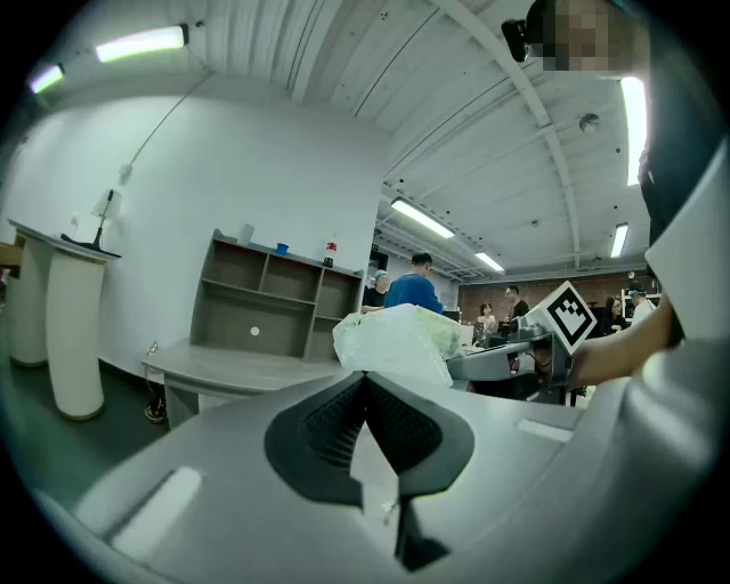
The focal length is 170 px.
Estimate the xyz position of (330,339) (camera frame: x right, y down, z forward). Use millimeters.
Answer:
(-226, 325, 1083)

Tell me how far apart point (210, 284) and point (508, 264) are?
5796 mm

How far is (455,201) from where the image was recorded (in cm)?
233.8

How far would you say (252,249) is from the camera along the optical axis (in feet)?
2.576

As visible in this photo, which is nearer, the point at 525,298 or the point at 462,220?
the point at 462,220

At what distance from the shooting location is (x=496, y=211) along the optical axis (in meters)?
2.266

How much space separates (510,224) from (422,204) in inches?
65.30

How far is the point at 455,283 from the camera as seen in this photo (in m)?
5.393

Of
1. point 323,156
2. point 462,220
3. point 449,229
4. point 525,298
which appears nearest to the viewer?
point 323,156

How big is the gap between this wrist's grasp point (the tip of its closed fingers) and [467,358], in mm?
137

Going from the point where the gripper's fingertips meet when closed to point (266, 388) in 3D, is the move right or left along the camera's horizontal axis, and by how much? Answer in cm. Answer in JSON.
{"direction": "left", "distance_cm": 36.8}

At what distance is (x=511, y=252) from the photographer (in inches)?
131.57

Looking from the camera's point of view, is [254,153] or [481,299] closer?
[254,153]

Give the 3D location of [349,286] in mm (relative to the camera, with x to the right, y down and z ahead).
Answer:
(-105, -18, 1172)

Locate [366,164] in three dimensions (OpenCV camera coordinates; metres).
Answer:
(0.015, -1.090, 1.311)

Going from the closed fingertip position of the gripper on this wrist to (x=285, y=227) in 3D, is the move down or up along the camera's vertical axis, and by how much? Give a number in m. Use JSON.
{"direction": "up", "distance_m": 0.443}

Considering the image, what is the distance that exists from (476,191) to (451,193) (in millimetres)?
364

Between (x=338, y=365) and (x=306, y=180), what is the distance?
124.5 cm

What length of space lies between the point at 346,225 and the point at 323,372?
0.969 meters

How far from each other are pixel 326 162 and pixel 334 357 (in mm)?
1435

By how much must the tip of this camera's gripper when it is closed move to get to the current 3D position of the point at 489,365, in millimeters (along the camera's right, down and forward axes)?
(132, 32, 50)

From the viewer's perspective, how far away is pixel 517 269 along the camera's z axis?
4.083 m

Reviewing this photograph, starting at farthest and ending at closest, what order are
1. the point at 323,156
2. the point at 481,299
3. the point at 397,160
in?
1. the point at 481,299
2. the point at 397,160
3. the point at 323,156

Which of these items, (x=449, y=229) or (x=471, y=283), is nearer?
(x=449, y=229)

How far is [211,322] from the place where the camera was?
0.760 metres

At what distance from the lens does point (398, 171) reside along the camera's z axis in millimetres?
2031

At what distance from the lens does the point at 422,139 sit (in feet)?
4.817
